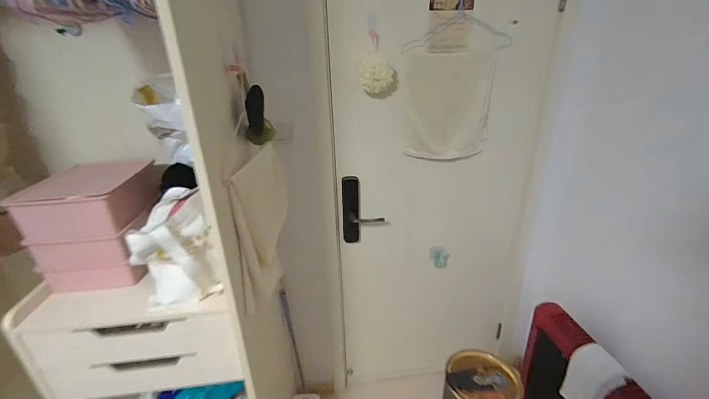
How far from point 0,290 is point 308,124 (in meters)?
1.16

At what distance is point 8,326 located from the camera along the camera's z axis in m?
0.80

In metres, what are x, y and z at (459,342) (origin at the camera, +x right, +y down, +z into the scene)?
(0.566, 0.768, 1.815)

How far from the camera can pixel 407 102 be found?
1.30 meters

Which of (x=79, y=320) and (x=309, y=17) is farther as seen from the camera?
(x=309, y=17)

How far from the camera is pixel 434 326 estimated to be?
6.088ft

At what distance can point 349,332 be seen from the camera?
1.87 metres

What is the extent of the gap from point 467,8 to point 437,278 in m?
1.28

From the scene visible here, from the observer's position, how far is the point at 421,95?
1305mm

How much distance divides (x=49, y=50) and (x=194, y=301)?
0.92 meters

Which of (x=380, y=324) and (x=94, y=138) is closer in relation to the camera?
(x=94, y=138)

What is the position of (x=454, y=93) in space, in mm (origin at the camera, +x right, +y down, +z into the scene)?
(395, -418, 1328)

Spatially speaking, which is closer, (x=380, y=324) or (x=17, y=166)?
(x=17, y=166)

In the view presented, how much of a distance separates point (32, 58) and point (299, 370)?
1.55 m

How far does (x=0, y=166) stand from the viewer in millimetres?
1011

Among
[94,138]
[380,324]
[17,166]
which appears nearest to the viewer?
[17,166]

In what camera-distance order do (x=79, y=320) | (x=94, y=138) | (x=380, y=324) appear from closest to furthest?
(x=79, y=320)
(x=94, y=138)
(x=380, y=324)

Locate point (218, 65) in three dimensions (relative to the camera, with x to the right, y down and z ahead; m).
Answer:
(-0.324, -0.319, 0.802)

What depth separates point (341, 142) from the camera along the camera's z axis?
1.32m

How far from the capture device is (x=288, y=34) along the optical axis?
115.7 cm

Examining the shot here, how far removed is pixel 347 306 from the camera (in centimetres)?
186.6

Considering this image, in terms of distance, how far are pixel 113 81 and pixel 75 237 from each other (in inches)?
21.21

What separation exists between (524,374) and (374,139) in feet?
4.23
